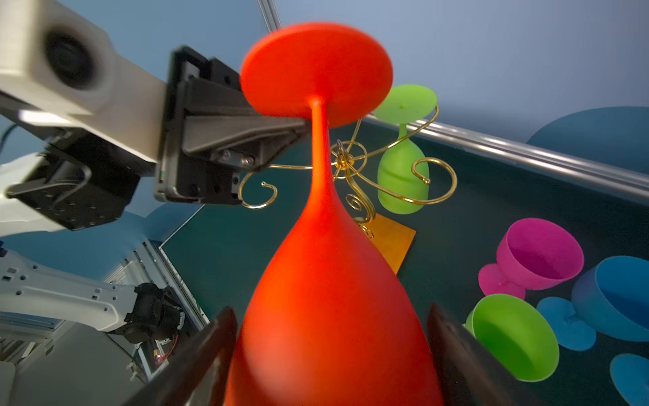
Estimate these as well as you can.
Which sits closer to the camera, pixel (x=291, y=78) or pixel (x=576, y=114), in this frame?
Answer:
pixel (x=291, y=78)
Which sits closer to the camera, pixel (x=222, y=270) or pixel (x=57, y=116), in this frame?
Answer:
pixel (x=57, y=116)
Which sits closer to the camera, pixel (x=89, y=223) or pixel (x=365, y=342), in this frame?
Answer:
pixel (x=365, y=342)
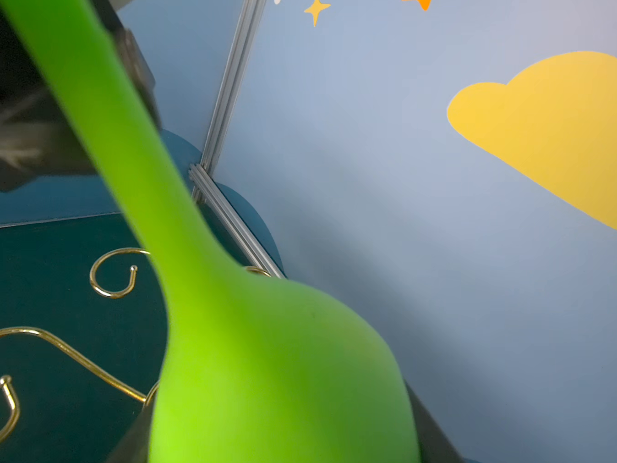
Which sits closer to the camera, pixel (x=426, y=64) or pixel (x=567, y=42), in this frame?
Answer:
pixel (x=567, y=42)
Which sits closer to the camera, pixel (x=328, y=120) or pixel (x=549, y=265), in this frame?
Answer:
pixel (x=549, y=265)
